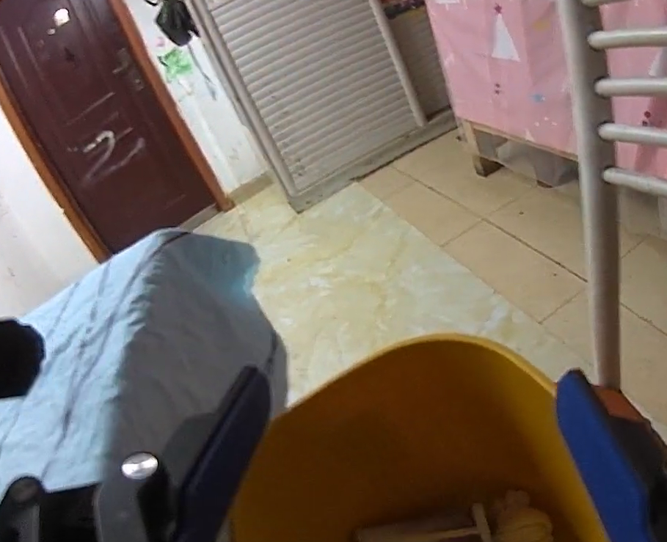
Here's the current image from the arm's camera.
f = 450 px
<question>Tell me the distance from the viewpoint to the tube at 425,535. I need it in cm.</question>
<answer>About 34.4 cm.</answer>
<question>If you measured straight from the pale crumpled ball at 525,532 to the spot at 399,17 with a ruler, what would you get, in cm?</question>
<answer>Estimated: 213.2 cm.</answer>
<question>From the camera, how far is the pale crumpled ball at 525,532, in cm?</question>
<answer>Around 31.6 cm.</answer>
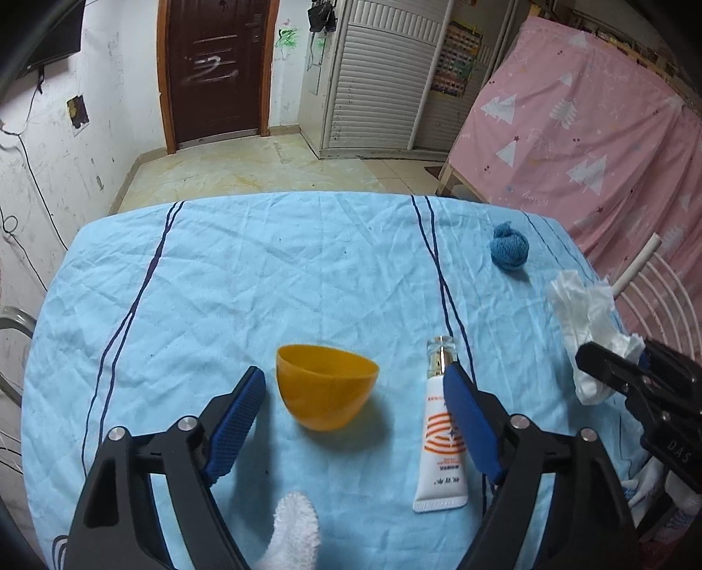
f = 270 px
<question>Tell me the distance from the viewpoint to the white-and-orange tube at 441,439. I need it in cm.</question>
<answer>About 10.7 cm.</answer>
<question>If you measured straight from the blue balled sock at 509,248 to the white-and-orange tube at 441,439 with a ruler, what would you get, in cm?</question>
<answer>Estimated: 16.0 cm.</answer>
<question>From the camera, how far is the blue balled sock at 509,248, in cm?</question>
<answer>Around 19.0 cm.</answer>
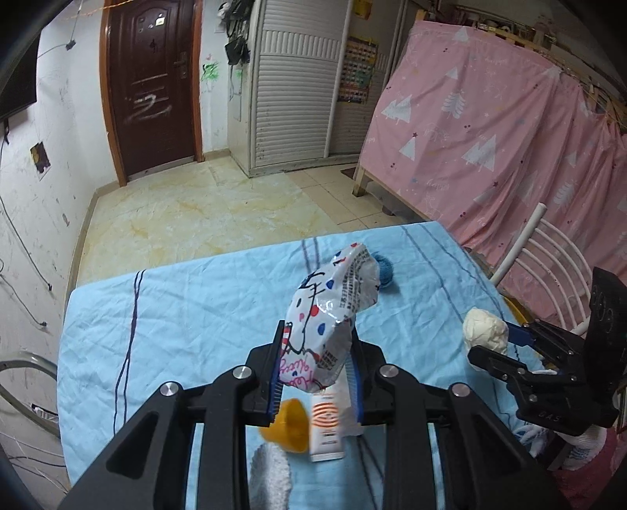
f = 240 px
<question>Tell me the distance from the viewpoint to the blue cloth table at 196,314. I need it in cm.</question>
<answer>About 21.4 cm.</answer>
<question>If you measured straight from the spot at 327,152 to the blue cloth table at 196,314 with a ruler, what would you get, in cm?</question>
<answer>Estimated: 217.9 cm.</answer>
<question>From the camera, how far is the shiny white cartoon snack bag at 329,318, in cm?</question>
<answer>Around 8.5 cm.</answer>
